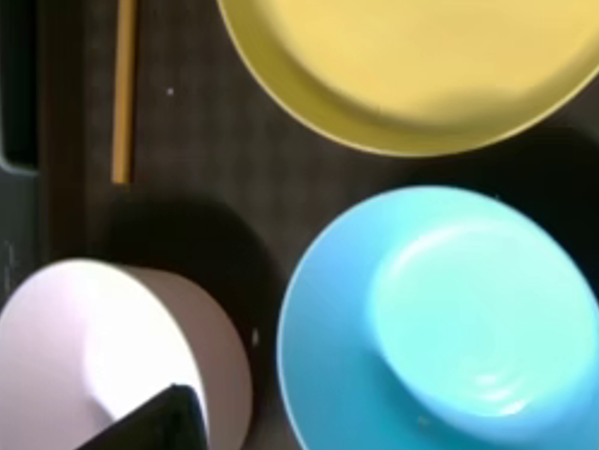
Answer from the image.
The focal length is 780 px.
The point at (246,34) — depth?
32.4 cm
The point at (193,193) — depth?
36.3 cm
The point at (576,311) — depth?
26.6 cm
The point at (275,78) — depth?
32.0 cm
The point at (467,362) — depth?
29.4 cm
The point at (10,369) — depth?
37.0 cm
